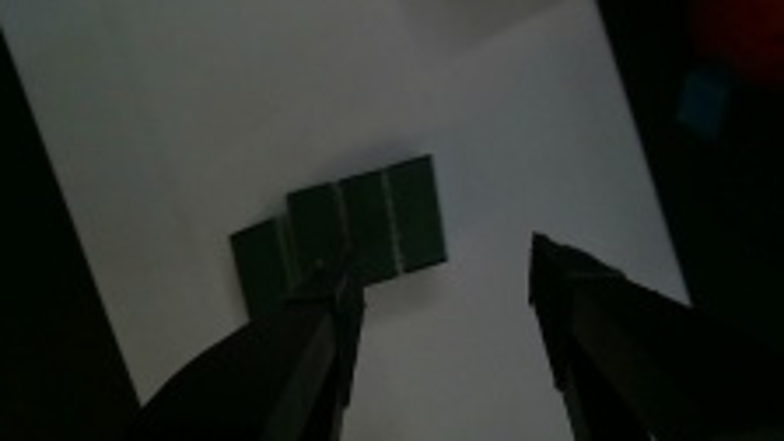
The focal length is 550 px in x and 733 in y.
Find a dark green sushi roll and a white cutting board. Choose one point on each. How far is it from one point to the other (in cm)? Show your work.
Dark green sushi roll: pixel (341, 236), depth ≈ 23.8 cm
White cutting board: pixel (173, 75), depth ≈ 27.2 cm
Gap in the image plane ≈ 10.6 cm
Depth gap = 27.2 - 23.8 = 3.4 cm
Distance = sqrt(gap in the image plane^2 + depth gap^2) = sqrt(10.6^2 + 3.4^2) = 11.1 cm
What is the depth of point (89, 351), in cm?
27.2
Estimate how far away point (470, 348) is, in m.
0.291
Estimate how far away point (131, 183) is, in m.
0.272
